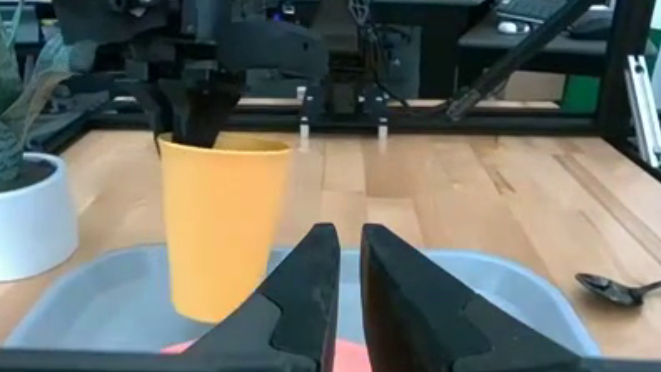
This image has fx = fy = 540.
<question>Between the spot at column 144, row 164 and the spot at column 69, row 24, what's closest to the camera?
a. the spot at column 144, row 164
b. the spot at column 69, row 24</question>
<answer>b.</answer>
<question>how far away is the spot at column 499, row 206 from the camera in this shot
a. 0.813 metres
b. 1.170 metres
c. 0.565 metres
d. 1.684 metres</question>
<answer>c.</answer>
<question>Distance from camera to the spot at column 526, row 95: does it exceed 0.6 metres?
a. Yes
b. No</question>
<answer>a.</answer>
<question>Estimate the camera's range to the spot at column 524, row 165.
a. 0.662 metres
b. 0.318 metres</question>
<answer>a.</answer>
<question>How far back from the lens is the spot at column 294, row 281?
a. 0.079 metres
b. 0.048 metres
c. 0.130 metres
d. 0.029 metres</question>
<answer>a.</answer>
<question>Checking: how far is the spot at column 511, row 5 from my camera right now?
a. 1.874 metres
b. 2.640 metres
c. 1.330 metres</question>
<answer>c.</answer>
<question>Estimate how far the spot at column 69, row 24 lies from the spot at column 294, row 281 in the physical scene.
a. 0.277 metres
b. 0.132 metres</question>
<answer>a.</answer>
